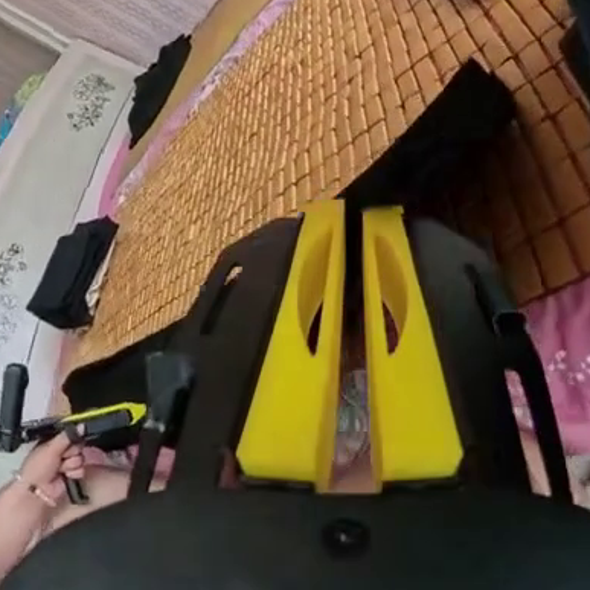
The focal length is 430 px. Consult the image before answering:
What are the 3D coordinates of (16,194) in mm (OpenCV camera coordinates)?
(-1281, -390, 1701)

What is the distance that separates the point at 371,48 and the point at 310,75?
147 mm

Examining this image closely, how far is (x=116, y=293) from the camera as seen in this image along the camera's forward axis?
3.835 ft

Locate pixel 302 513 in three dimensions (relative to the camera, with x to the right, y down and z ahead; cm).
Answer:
(0.0, 2.9, 5.5)

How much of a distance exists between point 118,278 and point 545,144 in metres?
1.18

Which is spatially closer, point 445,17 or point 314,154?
point 445,17

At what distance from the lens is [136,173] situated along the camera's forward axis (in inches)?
62.46

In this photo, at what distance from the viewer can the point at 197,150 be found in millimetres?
1018

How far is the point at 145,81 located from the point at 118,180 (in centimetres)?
56.1

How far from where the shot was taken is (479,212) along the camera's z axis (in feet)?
1.03

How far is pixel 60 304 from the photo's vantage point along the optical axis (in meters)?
1.19

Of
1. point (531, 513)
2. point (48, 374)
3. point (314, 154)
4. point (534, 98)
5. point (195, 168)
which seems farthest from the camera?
point (48, 374)

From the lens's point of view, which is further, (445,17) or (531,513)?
(445,17)

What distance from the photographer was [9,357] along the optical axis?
5.017 feet

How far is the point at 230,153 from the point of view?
808mm

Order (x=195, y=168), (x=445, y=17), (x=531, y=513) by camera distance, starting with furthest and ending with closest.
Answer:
(x=195, y=168)
(x=445, y=17)
(x=531, y=513)

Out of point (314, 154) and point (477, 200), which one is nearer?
point (477, 200)

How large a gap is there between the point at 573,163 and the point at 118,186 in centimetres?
189.5

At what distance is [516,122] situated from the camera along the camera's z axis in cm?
29.9

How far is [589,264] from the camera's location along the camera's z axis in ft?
0.76

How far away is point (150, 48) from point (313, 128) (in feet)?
7.18

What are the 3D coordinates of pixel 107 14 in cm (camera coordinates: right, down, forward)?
(-111.5, -150.0, 194.8)
